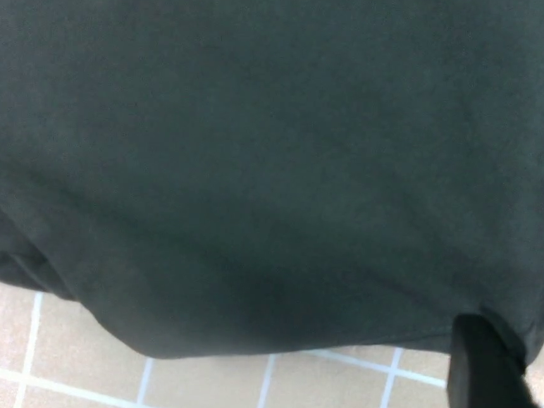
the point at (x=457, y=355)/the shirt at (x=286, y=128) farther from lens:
shirt at (x=286, y=128)
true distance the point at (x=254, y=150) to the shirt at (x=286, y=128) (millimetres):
15
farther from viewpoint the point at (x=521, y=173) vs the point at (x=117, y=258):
point at (x=117, y=258)
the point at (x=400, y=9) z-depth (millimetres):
203
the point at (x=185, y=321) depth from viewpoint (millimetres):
234
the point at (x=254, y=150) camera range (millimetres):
218
